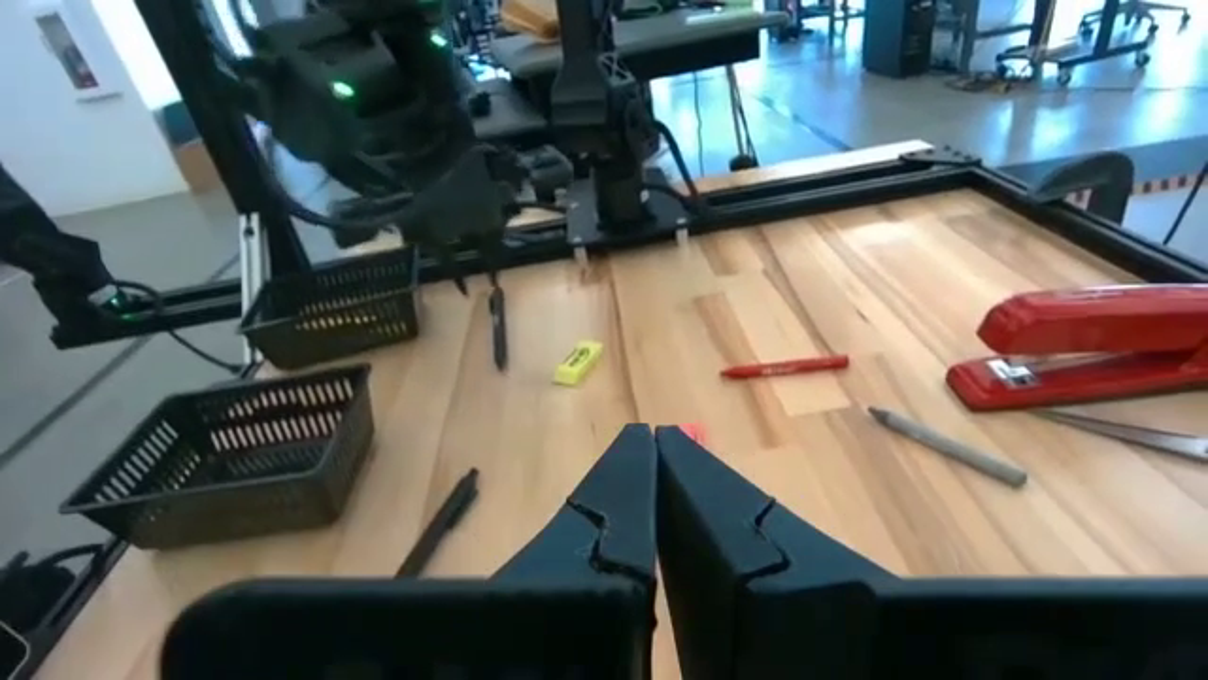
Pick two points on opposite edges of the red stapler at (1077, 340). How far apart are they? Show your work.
True size ≈ 6.6 cm
Edge pixels: (1073, 289), (1082, 402)
Size in pixels = √((1082 - 1073)² + (402 - 289)²) = 113 px
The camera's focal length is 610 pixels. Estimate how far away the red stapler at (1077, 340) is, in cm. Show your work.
Depth = focal length · true size / size in pixels = 610 · 6.6 / 113 = 35.6 cm
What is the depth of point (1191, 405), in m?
0.34
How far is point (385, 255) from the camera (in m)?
0.62
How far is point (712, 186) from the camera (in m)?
0.74
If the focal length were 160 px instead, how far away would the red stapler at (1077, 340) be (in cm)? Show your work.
Depth = focal length · true size / size in pixels = 160 · 6.6 / 113 = 9.3 cm
